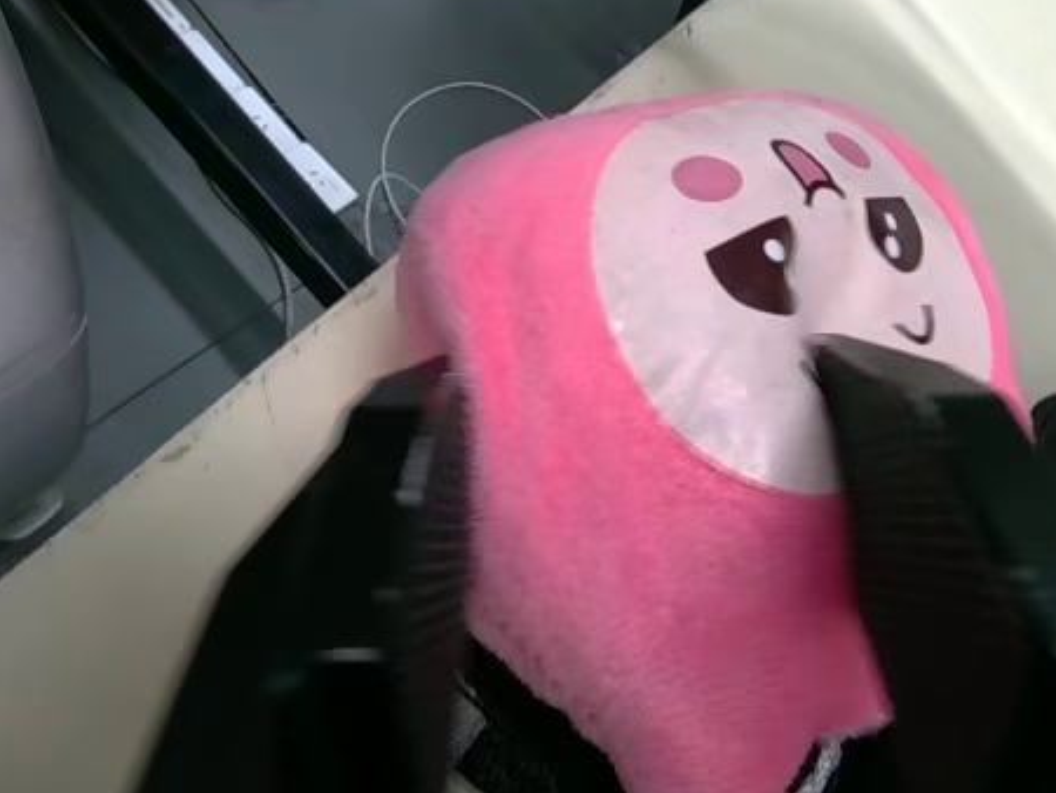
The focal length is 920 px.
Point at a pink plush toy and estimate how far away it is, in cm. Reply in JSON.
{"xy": [723, 383], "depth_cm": 9.4}
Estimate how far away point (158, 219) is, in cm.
90.7
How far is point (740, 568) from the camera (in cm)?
8.7
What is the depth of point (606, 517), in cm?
8.7
